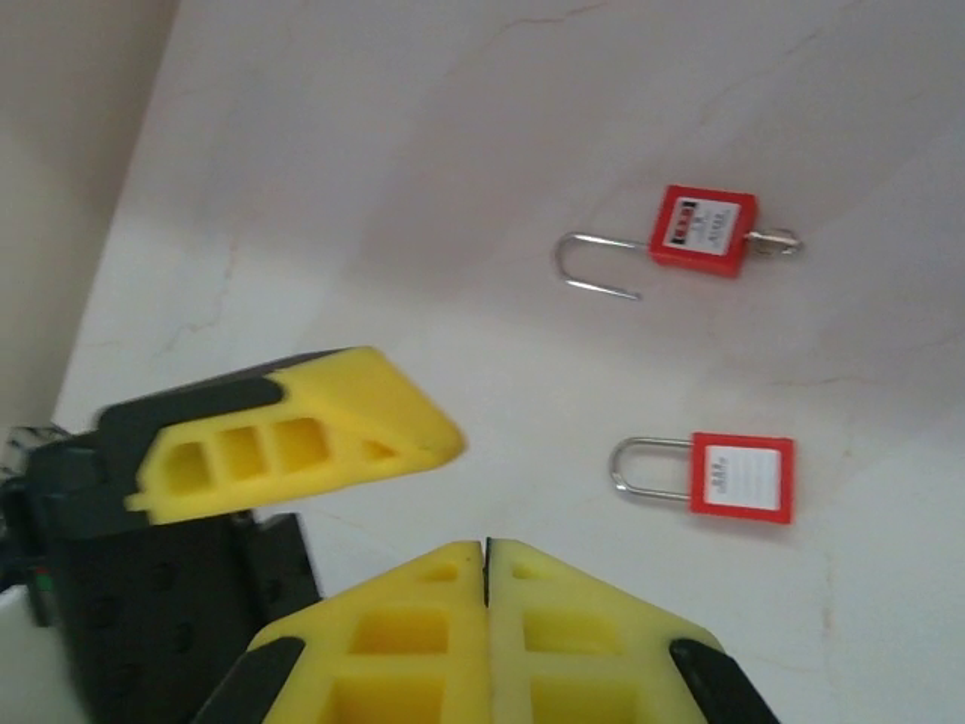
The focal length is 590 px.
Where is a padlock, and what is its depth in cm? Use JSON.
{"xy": [742, 474], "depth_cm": 27.3}
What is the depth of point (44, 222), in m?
0.592
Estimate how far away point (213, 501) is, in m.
0.117
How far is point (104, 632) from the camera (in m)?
0.127
